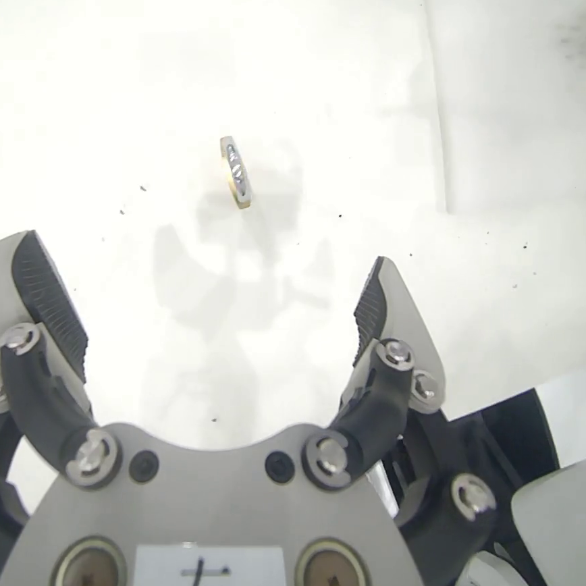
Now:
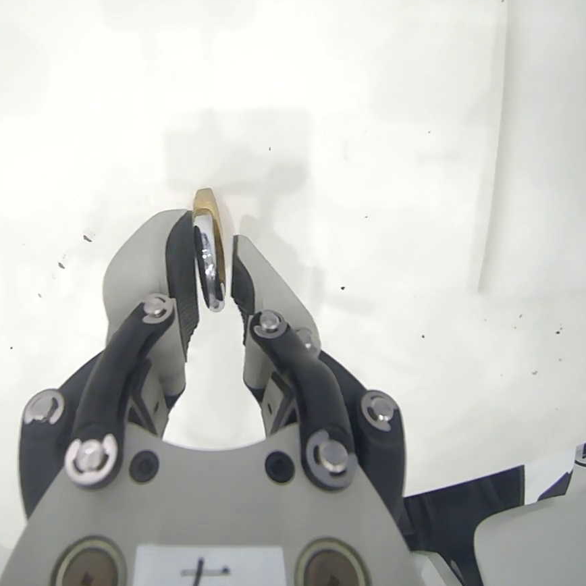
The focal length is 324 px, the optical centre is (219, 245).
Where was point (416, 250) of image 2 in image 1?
[392, 180]
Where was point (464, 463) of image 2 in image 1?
[474, 387]
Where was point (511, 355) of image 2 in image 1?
[489, 269]
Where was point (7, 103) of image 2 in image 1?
[91, 94]
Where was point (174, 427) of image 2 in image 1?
[209, 359]
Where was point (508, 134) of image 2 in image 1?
[443, 89]
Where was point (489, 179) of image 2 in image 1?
[436, 122]
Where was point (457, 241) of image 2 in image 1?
[421, 171]
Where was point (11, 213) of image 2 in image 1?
[86, 173]
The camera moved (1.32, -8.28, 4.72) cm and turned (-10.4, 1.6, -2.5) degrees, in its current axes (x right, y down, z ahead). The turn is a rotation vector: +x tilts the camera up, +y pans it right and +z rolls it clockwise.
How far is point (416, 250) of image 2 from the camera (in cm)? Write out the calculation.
In image 1: (392, 180)
Lens distortion: small
Corrected for the turn = (392, 180) rotated by (10.4, -1.6, 2.5) degrees = (393, 125)
Parallax in y = 125 − 250 = -125 px
Pixels from centre = 125 − 245 = -120 px
Depth = (focal length × move down − pixels from centre × move ahead) ÷ parallax = (324 × (-8.28) − (-120) × 4.72) ÷ (-125) = (-2682.72 − (-566.4)) ÷ (-125) = -2116.32 ÷ (-125) = 16.9 cm
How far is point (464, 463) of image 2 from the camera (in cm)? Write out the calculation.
In image 1: (474, 387)
Lens distortion: too large to triangulate
Estimated depth ≈ 21.8 cm
